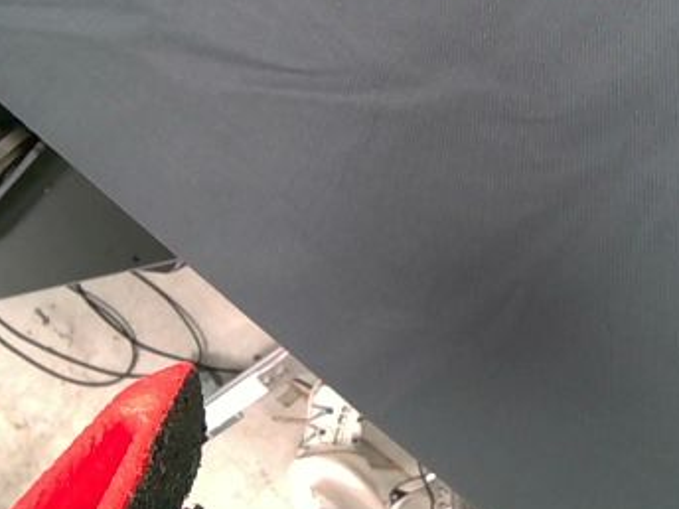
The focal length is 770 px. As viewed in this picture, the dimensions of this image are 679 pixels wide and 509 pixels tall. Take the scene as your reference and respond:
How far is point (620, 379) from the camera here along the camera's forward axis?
11.64 inches

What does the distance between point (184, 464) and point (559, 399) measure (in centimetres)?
23.7

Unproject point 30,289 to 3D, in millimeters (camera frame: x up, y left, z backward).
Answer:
(-42, 389, -994)

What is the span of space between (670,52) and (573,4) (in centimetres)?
3.6

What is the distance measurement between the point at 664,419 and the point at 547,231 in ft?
0.321

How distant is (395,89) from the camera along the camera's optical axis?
0.254 meters

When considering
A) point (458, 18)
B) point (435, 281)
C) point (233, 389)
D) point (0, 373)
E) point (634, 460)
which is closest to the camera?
point (458, 18)

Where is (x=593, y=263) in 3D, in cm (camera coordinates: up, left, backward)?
(-0.3, -9.3, -27.5)

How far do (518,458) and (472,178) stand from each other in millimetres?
125

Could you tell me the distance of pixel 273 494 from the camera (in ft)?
5.152

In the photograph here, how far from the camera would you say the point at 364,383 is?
1.007 ft

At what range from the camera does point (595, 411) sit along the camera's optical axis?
303mm

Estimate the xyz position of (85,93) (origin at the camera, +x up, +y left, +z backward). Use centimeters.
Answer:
(5.6, 8.7, -26.5)

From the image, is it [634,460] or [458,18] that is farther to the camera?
[634,460]

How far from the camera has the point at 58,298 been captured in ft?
4.658

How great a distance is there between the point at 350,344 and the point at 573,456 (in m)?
0.105

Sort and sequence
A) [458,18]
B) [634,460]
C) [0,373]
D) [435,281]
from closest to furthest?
[458,18] < [435,281] < [634,460] < [0,373]

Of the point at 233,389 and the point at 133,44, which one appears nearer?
the point at 133,44

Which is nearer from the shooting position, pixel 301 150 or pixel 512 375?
pixel 301 150

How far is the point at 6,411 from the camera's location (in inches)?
60.65

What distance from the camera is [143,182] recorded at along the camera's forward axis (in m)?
0.278

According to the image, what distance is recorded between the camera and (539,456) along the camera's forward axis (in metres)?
0.315

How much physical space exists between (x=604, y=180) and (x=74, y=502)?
0.223 m
